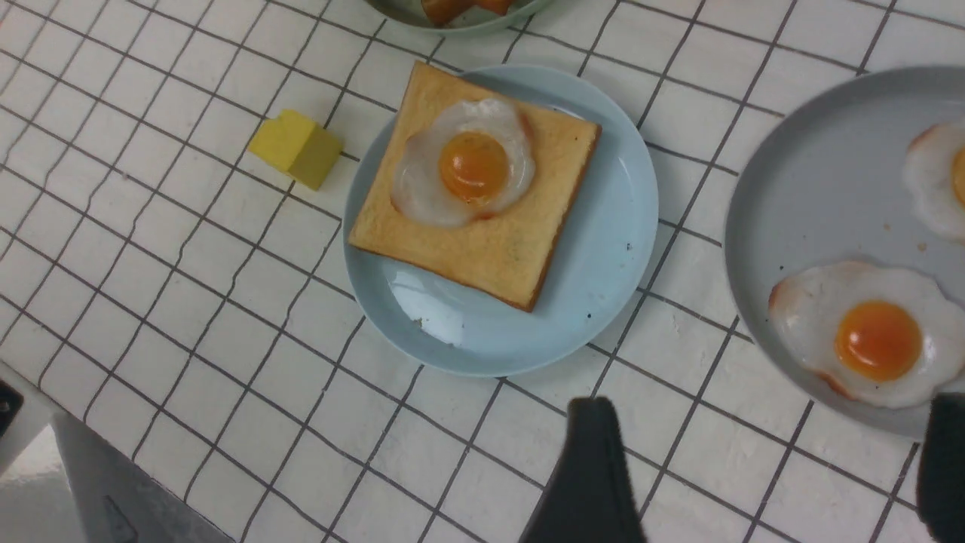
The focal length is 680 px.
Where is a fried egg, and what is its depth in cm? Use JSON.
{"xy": [869, 325], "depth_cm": 33.1}
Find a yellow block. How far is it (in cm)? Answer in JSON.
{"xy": [292, 144], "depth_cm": 43.0}
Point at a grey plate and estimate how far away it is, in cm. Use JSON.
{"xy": [819, 212], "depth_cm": 36.1}
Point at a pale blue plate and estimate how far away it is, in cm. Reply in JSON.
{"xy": [450, 325], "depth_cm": 40.9}
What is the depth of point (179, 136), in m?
0.50
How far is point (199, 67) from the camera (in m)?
0.51
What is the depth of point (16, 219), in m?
0.53
